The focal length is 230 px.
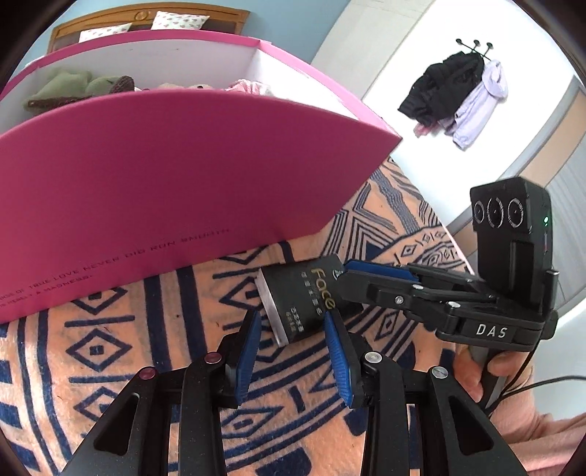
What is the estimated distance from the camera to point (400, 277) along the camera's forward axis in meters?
0.155

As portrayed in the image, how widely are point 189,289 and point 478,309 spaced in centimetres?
16.2

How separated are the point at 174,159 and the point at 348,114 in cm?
13.5

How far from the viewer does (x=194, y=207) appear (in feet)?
0.286

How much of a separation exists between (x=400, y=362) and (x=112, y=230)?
20.9 cm

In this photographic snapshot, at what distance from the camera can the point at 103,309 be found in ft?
0.298

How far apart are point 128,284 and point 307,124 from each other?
12.7 cm

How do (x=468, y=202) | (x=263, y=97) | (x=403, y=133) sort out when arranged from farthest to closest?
(x=403, y=133) > (x=468, y=202) > (x=263, y=97)

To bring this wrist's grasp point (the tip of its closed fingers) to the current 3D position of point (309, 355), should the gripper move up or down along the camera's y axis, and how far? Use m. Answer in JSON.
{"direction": "down", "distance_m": 0.027}

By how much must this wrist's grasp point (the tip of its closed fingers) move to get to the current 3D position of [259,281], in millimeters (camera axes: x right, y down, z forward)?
(-20, -21, 2)

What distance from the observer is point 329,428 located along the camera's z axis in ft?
0.361

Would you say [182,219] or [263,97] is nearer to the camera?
[263,97]

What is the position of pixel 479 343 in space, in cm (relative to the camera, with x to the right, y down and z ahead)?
(10.0, 4.6, 8.4)

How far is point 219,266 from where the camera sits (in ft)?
0.457

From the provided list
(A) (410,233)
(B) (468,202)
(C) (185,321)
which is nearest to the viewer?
(C) (185,321)

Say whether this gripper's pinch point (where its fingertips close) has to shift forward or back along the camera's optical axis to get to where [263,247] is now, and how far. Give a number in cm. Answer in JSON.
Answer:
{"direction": "forward", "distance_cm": 3.2}

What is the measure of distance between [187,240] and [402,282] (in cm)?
12.0

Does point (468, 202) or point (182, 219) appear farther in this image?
point (468, 202)

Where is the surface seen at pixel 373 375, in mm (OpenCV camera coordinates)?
(29, 43, 71)

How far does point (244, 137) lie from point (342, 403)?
15.5cm

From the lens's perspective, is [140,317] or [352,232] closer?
[140,317]

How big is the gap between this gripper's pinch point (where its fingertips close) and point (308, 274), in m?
0.028

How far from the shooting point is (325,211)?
0.528 ft

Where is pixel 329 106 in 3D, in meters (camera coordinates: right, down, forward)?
(0.028, -0.123, 0.151)

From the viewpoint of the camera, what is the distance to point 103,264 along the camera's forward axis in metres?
0.079

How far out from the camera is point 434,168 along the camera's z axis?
1.164 metres

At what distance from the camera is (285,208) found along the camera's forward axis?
13.0 cm
